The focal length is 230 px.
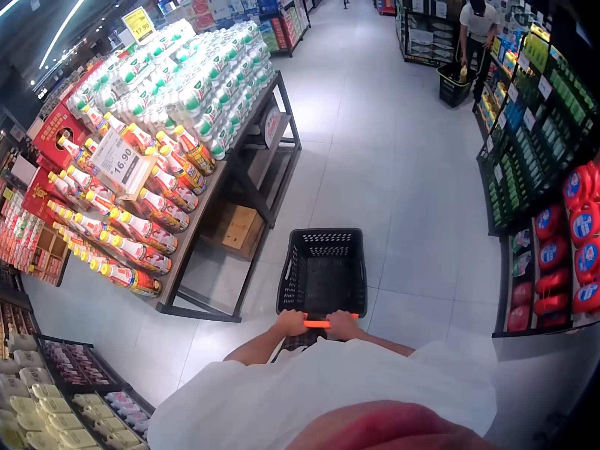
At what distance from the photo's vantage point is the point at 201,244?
1.70m

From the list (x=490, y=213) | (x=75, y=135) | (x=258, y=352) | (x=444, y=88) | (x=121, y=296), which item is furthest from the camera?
(x=444, y=88)

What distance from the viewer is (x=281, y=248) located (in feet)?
5.76

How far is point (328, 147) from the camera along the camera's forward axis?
2.05 meters

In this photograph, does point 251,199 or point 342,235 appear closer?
point 342,235

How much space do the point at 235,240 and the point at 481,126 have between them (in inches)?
107.79

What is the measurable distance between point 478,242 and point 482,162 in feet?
2.62

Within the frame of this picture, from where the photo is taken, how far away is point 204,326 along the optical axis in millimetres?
1527

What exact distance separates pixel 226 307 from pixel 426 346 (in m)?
1.43

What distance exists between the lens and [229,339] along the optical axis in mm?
1465

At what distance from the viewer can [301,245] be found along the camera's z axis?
127.4 cm

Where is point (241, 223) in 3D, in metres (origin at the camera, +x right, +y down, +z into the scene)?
(-0.378, -0.009, 1.474)

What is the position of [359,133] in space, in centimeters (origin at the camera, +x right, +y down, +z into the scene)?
(58.7, -85.8, 204.3)

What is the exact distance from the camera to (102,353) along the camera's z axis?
1.56 m

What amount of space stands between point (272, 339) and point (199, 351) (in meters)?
1.28

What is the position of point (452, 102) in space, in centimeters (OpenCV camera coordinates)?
(178.7, -132.6, 194.6)

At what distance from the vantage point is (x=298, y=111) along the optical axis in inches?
95.14

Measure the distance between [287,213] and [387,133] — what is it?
3.978ft

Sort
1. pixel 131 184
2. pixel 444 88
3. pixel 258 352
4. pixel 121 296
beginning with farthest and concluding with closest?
pixel 444 88, pixel 121 296, pixel 131 184, pixel 258 352

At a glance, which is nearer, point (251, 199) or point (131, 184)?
point (131, 184)

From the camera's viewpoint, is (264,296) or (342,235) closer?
(342,235)

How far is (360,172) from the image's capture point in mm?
1867

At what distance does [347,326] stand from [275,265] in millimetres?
1074
